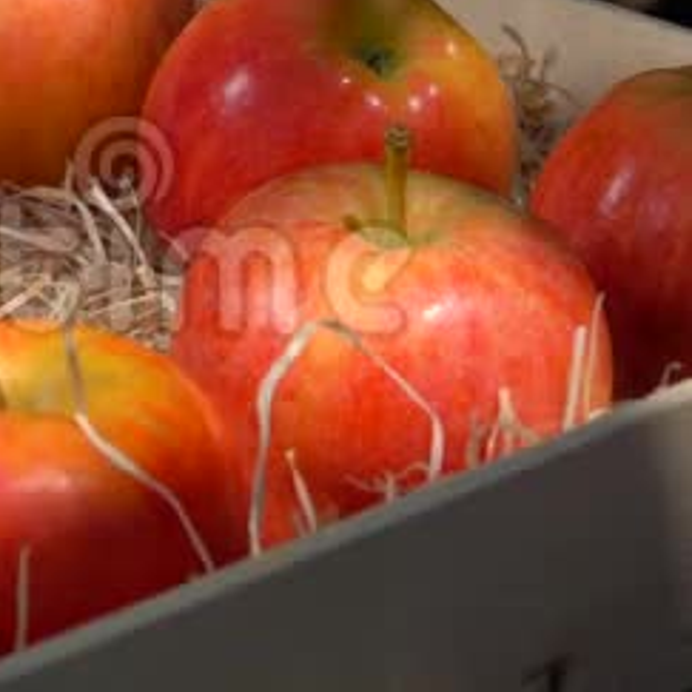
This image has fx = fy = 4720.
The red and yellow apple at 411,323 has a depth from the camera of 819mm.
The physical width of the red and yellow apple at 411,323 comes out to 74mm.
